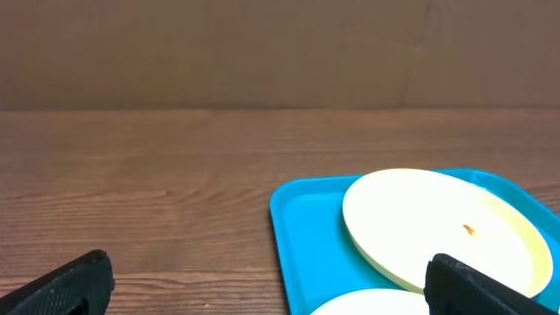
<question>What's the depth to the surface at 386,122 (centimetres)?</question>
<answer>approximately 58.3 centimetres</answer>
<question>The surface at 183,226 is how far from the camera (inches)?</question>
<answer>approximately 13.3 inches</answer>
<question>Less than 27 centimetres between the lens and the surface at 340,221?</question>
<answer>nope</answer>
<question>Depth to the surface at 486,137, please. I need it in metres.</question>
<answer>approximately 0.547 metres</answer>
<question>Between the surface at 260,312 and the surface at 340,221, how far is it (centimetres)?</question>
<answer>approximately 13.5 centimetres</answer>
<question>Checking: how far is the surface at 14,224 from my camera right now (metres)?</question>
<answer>approximately 0.327 metres</answer>
